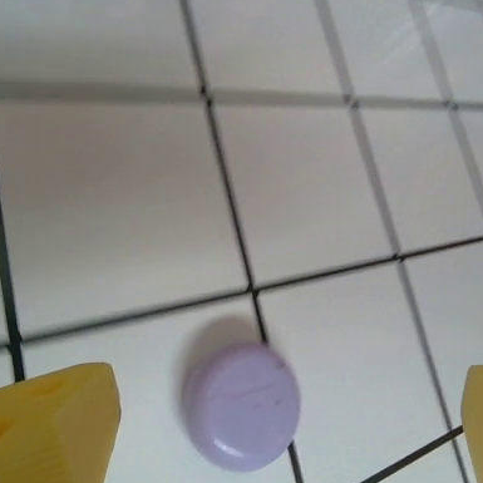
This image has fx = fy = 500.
90 millimetres of clearance, enough for the lavender charging case located at x=242, y=393? Yep.
How far off is the lavender charging case located at x=242, y=393 from whoever took this picture? Say it as you would aloud. One hundred ninety-four millimetres.
